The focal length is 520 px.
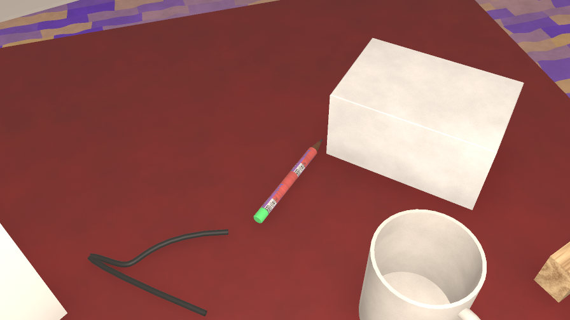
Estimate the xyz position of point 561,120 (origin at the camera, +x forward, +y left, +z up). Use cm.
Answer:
(63.8, -33.8, 4.9)

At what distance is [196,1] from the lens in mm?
1993

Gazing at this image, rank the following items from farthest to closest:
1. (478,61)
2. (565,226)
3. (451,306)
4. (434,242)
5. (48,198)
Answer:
(478,61), (48,198), (565,226), (434,242), (451,306)

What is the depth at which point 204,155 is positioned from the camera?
61.1 centimetres

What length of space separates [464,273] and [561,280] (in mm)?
101

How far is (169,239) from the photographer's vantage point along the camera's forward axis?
0.528 m

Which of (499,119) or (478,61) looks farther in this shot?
(478,61)

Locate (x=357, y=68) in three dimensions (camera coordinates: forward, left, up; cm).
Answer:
(56.7, -7.8, 10.0)

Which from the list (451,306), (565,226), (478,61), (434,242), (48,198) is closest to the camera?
(451,306)

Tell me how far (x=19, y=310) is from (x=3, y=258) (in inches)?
2.57

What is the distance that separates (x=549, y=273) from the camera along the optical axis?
475 mm

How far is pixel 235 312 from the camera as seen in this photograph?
0.481 metres

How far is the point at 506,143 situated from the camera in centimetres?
61.5

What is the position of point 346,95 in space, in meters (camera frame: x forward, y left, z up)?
(0.538, -0.063, 0.067)

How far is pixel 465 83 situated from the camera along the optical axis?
1.796 feet

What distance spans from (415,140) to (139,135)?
32.6 cm

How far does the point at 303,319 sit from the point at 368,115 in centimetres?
21.0

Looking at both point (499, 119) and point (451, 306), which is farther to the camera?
point (499, 119)

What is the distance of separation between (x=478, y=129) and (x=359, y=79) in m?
0.132

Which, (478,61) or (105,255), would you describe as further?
(478,61)

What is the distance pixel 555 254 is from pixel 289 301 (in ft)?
0.793

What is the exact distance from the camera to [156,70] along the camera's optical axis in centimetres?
71.6

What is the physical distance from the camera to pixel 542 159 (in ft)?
1.961
